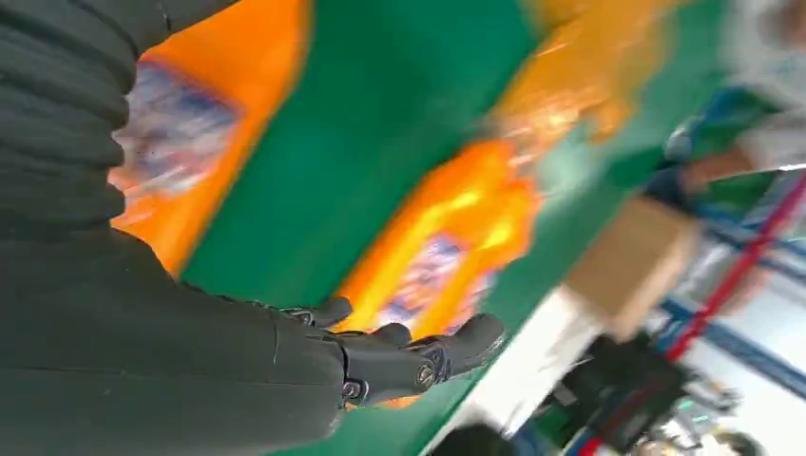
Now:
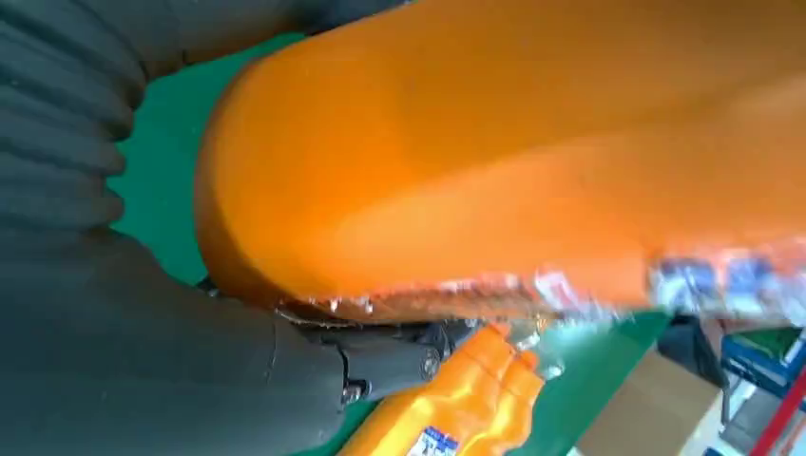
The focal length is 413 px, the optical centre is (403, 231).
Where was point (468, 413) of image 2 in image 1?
[474, 221]
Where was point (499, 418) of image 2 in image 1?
[501, 231]
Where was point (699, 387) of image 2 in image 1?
[678, 220]
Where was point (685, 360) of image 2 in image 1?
[668, 199]
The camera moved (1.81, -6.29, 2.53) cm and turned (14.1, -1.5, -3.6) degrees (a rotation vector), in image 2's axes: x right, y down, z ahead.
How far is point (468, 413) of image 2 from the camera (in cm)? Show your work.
Same point in image 1: (474, 221)
Lens distortion: small
Corrected for the turn = (474, 221) rotated by (-14.1, 1.5, 3.6) degrees = (484, 329)
Shift in y = 329 - 413 = -84 px
Pixels from centre = 329 - 231 = 98 px
Depth = (focal length * move down - pixels from centre * move ahead) / shift = (413 * (-6.29) - 98 * 2.53) / (-84) = (-2597.77 - 247.94) / (-84) = -2845.71 / (-84) = 33.9 cm
